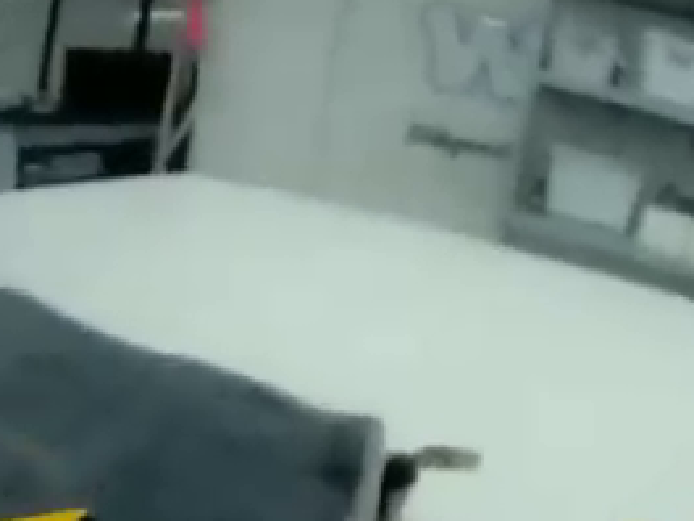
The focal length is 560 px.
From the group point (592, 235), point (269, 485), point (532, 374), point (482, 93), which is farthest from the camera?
point (482, 93)

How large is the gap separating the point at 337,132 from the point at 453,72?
0.663 m

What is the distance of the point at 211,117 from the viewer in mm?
2803

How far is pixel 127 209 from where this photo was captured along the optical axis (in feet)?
2.619

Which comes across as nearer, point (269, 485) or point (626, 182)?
point (269, 485)

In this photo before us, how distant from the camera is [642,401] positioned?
17.68 inches

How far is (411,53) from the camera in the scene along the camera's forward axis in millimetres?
2635

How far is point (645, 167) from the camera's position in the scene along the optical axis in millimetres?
2390

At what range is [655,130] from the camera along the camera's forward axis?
2.338 m

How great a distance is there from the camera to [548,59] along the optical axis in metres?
2.025

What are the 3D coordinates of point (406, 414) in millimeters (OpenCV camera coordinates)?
(41, 105, 370)

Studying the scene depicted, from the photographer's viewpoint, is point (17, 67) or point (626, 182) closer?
point (626, 182)

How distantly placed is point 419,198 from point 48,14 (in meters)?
3.429

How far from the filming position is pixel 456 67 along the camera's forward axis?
8.496ft

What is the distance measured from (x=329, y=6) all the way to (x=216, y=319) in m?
2.457

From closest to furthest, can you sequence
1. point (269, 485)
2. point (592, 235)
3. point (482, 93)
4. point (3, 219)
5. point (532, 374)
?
point (269, 485) < point (532, 374) < point (3, 219) < point (592, 235) < point (482, 93)

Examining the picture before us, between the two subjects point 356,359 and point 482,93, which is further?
point 482,93

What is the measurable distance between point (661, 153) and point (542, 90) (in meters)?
0.657

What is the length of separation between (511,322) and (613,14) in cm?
234.1

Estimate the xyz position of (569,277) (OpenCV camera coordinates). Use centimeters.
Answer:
(38.4, 2.8, 91.1)

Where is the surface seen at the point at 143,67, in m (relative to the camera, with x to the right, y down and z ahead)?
(-1.309, -1.258, 3.285)

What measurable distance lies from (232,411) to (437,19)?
267.0 cm

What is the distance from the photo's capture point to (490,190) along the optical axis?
2.648 meters
